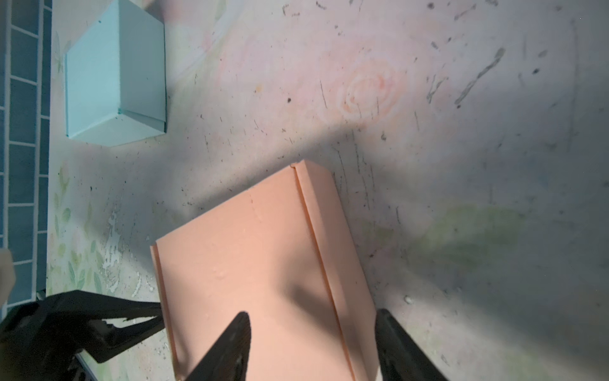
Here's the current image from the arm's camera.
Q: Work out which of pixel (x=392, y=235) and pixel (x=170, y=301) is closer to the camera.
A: Closer: pixel (x=392, y=235)
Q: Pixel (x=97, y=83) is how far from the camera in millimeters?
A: Around 223 millimeters.
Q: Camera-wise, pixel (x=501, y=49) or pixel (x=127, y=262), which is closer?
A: Pixel (x=501, y=49) is nearer the lens.
